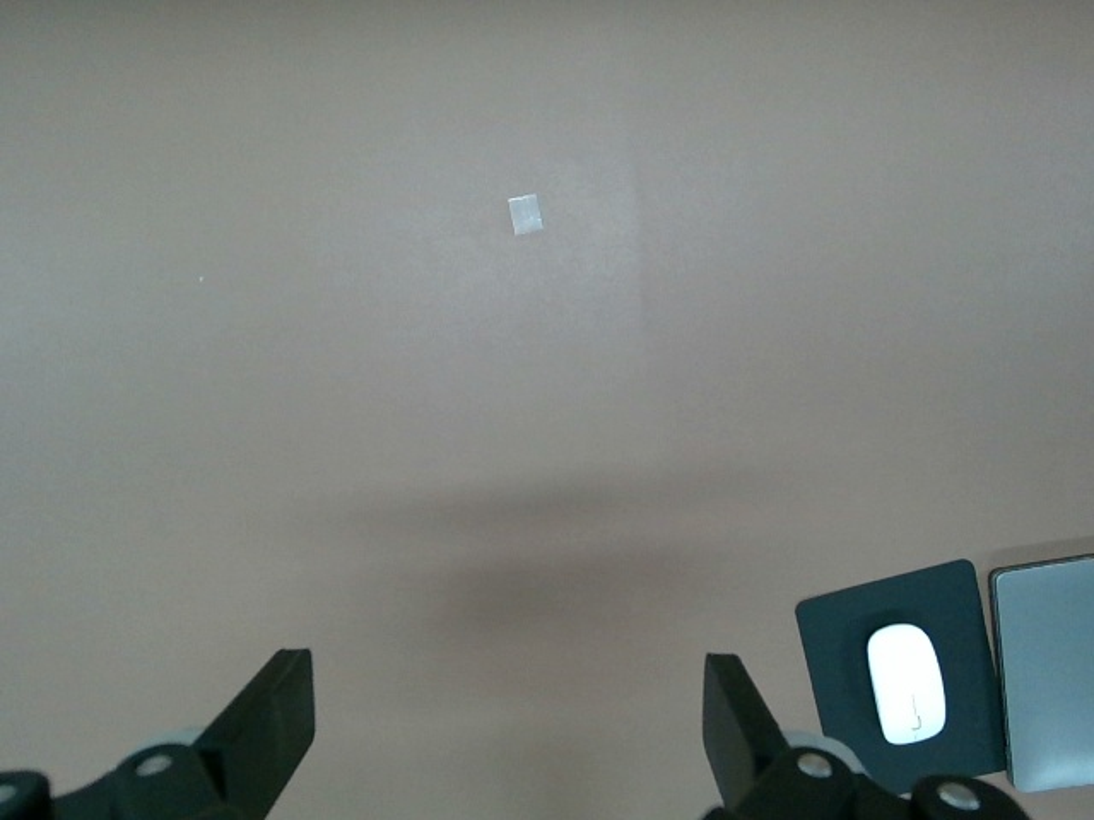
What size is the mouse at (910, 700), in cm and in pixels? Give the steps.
True size ~ 11.0 cm
Edges: (896, 623), (918, 743)
Apparent size = sqrt((918 - 896)**2 + (743 - 623)**2) = 122 px
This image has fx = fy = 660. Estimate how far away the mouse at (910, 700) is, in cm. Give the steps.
Depth = focal length * true size / apparent size = 660 * 11.0 / 122 = 59.5 cm
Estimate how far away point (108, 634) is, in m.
0.593
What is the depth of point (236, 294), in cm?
55.8
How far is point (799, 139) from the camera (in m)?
0.540
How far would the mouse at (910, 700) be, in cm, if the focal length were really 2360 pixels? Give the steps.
Depth = focal length * true size / apparent size = 2360 * 11.0 / 122 = 212.8 cm
